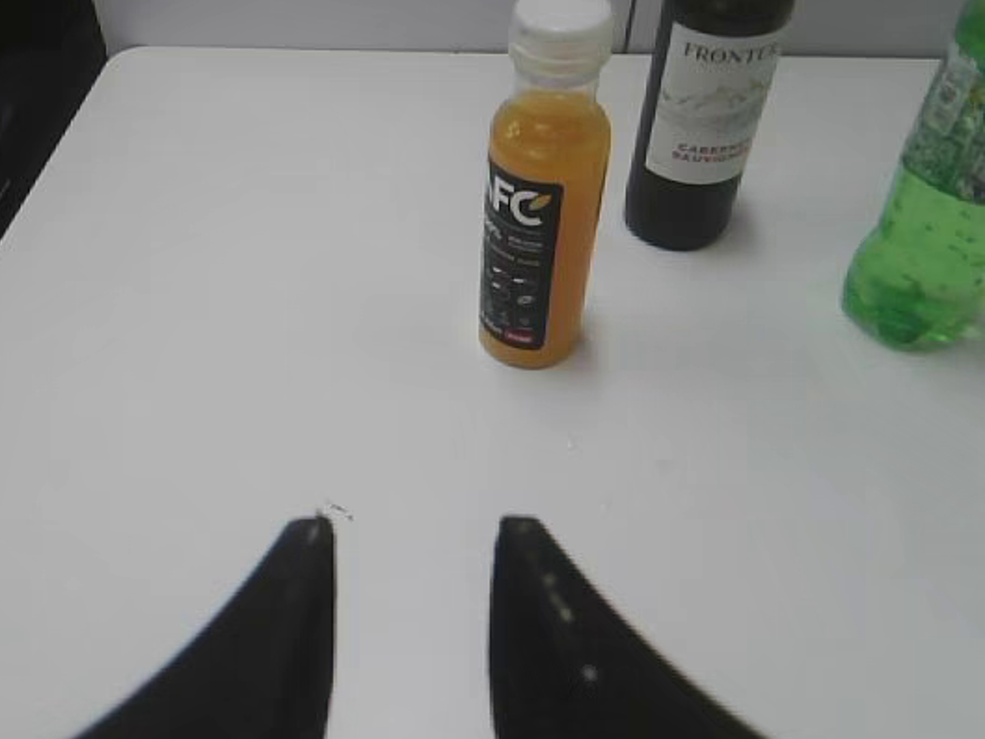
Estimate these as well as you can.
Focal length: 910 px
The horizontal direction the sprite at pixel (924, 203) must move in the image to reach the orange bottle at pixel (546, 185) is left.
To reach the sprite at pixel (924, 203), the wine bottle at pixel (708, 84) would have to move horizontally in the image, toward the right.
Vertical direction in the photo, the wine bottle at pixel (708, 84) to the sprite at pixel (924, 203): down.
